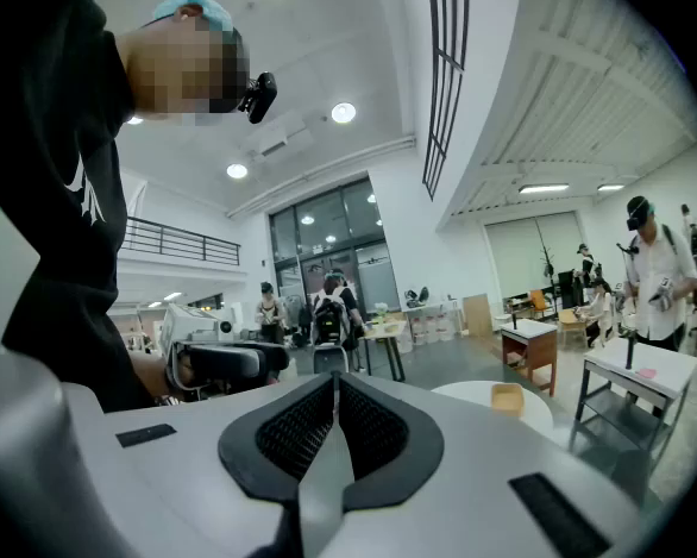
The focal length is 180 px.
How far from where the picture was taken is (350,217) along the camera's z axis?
16.521 ft

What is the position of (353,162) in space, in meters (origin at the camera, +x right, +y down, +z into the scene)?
(0.182, -3.308, 4.679)

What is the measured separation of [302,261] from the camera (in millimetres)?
5352

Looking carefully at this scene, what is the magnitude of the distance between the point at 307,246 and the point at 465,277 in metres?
4.330

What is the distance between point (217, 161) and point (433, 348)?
685.8 centimetres

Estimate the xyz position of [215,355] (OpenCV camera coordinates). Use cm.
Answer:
(-13.4, 7.7, 14.8)

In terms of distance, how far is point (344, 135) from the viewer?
412.1 centimetres

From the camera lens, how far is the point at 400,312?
3853mm

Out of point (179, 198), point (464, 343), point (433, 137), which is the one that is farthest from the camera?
point (179, 198)

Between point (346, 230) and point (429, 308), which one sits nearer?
point (429, 308)

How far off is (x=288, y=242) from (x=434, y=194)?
4.312 metres

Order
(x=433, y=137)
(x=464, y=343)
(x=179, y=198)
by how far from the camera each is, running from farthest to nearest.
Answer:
(x=179, y=198), (x=464, y=343), (x=433, y=137)

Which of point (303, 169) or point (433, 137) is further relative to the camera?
point (303, 169)

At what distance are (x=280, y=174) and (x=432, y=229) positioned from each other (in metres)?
4.600

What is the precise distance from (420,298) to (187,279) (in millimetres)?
5740

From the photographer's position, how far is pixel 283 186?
16.188 ft

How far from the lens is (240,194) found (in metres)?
5.141

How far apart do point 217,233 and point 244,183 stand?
1.776 metres

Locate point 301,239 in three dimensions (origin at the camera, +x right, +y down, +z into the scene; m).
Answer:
(-1.439, -1.220, 5.414)

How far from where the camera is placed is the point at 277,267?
18.162 feet

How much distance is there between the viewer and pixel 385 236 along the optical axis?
174.49 inches

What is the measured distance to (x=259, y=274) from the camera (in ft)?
16.976

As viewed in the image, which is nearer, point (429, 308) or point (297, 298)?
point (429, 308)
